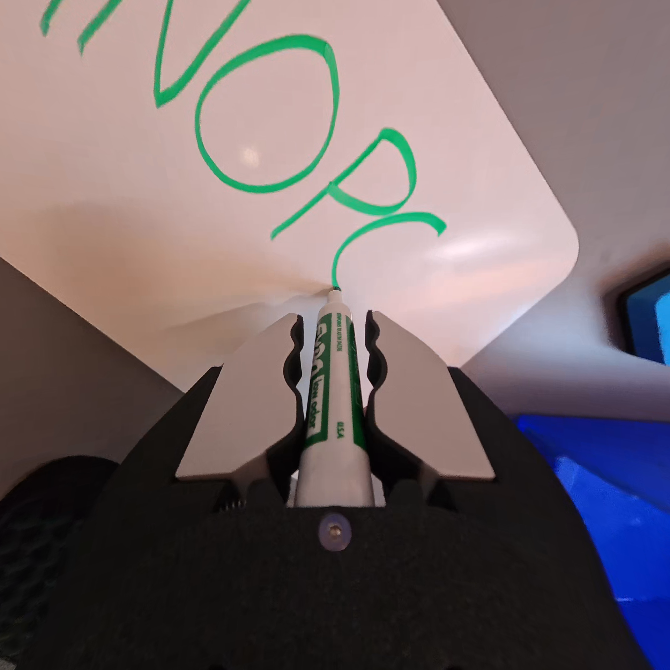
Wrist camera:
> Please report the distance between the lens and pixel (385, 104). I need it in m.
0.137
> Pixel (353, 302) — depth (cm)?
16.3
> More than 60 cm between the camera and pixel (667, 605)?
no
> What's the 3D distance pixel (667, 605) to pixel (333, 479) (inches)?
17.1
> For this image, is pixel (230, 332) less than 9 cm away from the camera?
no
